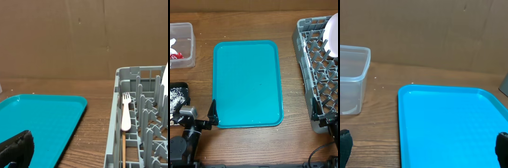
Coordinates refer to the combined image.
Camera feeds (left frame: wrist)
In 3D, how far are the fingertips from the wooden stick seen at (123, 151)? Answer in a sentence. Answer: The gap from the gripper tips to the wooden stick seen at (123, 151) is around 21.4cm.
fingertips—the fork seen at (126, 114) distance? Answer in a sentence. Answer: From the fingertips, the distance to the fork seen at (126, 114) comes to 28.0cm.
